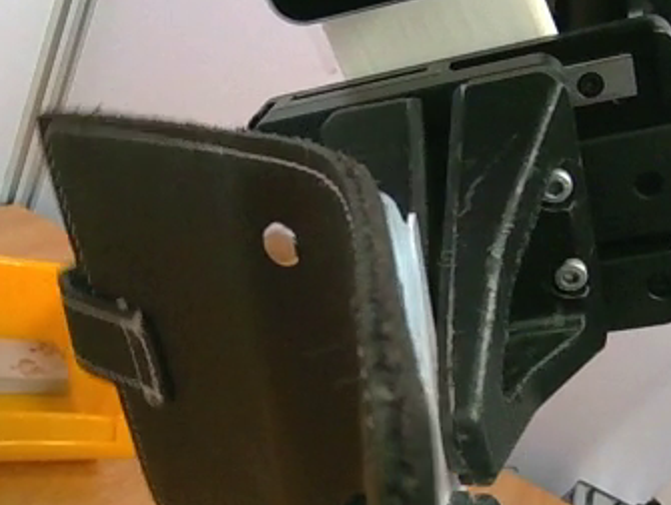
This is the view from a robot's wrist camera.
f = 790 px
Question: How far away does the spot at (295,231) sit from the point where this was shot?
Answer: about 4.2 inches

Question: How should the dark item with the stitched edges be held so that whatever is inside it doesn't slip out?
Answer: Grip it across both covers so it stays closed, and keep its open edge from tipping downward.

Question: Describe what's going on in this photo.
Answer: A dark, stitched wallet or small folder with pale sheets inside is standing up close to the camera, next to a black gripper with metal screws. A yellow plastic object sits on a wooden surface at the left. The background is a pale wall.

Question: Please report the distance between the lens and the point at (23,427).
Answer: about 20.5 inches

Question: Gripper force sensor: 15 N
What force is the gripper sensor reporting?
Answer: 15 N

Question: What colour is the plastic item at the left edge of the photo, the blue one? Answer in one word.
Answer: Yellow

